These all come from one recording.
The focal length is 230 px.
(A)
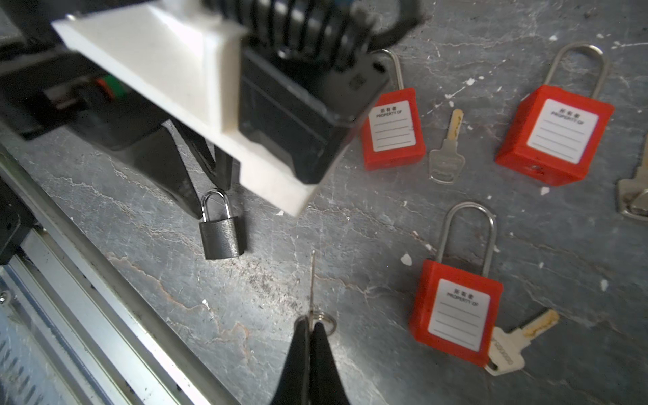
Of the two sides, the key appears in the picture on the right.
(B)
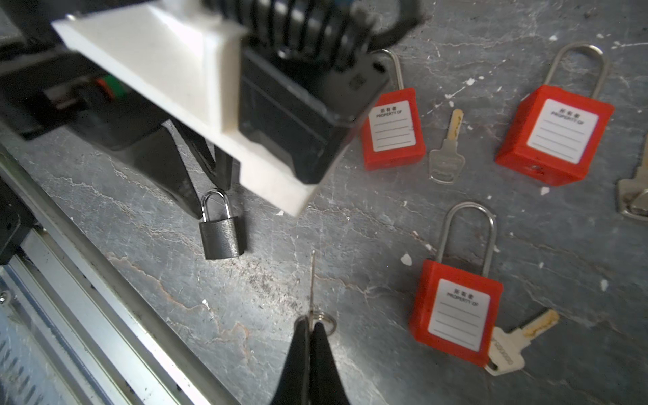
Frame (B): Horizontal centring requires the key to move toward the left.
